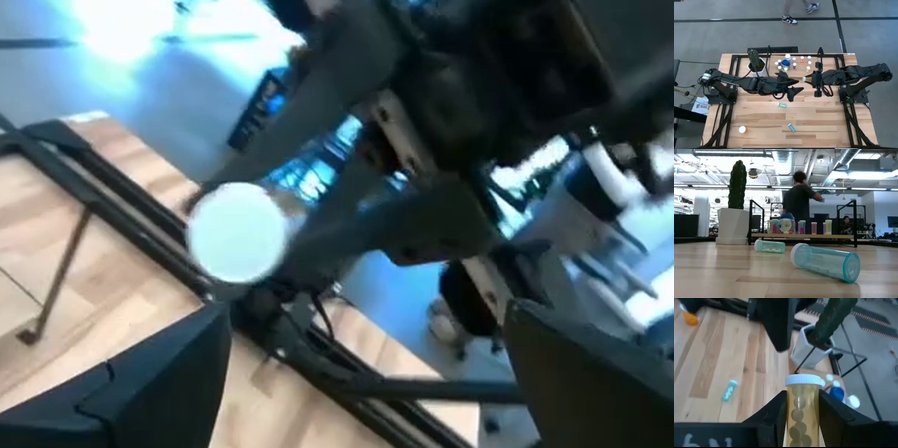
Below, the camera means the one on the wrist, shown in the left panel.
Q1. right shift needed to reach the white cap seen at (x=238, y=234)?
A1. No

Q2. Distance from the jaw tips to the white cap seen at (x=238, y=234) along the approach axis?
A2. 25 millimetres

